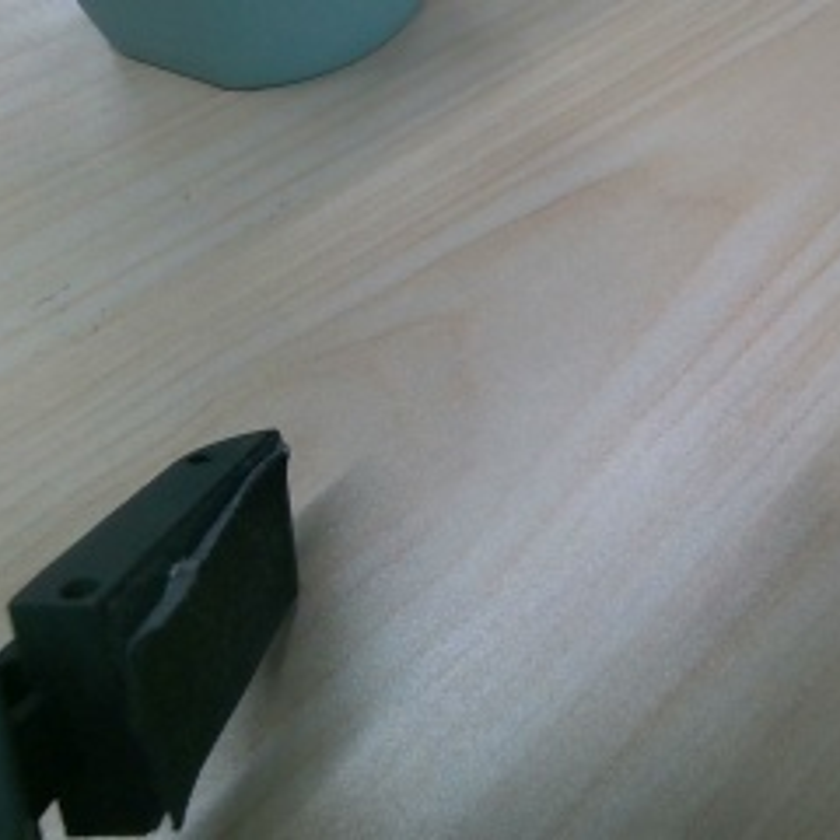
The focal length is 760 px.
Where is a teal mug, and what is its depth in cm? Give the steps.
Position in the image: (246, 43)
Endpoints: (113, 45), (379, 45)
Apparent size = 379 - 113 = 266 px
Physical size ~ 5.2 cm
Distance = focal length * physical size / apparent size = 760 * 5.2 / 266 = 14.9 cm
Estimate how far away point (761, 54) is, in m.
0.15
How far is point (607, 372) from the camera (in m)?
0.12
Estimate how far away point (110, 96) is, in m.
0.15
